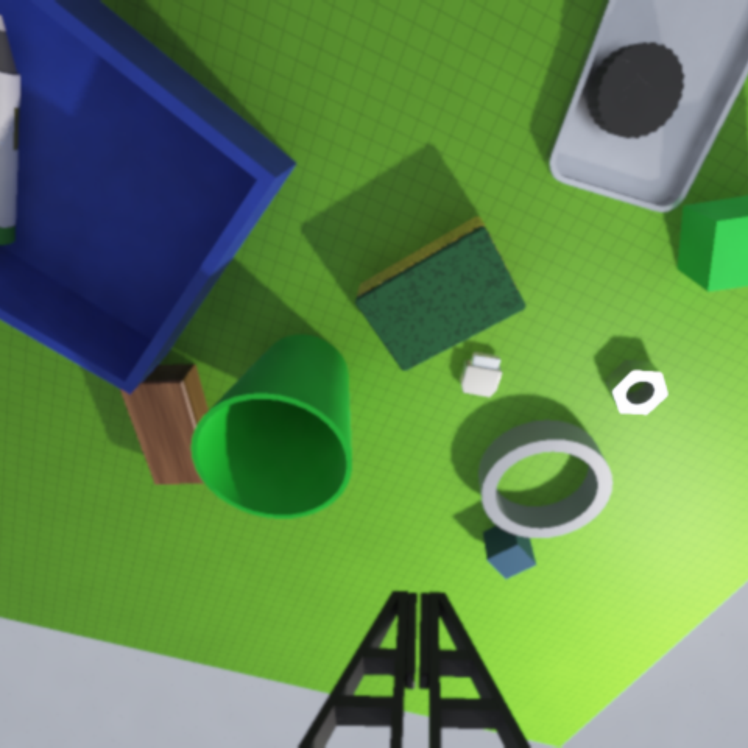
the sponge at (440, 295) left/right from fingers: Right 9 millimetres
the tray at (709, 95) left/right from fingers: Right 150 millimetres
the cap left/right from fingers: Right 104 millimetres
